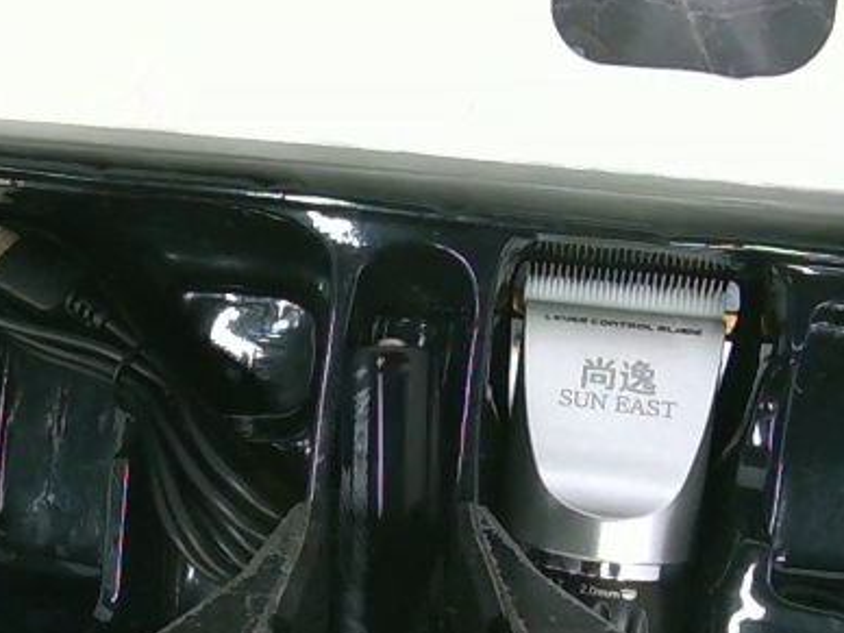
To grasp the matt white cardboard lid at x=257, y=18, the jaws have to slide left.
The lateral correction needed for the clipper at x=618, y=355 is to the right.
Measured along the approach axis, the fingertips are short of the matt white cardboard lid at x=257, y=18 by three inches.
